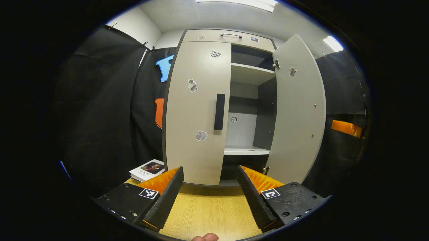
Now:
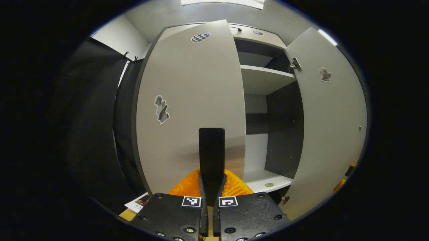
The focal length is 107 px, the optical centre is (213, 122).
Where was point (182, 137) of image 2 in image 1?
[199, 101]
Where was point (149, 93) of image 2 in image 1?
[183, 77]
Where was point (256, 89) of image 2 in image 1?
[249, 81]
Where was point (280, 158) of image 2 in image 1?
[263, 133]
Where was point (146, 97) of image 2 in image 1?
[181, 79]
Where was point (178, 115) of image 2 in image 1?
[199, 90]
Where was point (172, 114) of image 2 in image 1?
[195, 89]
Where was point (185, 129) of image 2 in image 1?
[201, 97]
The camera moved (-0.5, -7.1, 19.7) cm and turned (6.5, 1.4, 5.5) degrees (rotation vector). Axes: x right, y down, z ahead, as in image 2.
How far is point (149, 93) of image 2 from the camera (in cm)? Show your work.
Match in image 1: (183, 77)
Lens distortion: too large to triangulate
Estimated depth ≈ 20.1 cm
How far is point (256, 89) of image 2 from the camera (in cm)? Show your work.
Match in image 1: (249, 81)
Lens distortion: too large to triangulate
Estimated depth ≈ 42.4 cm
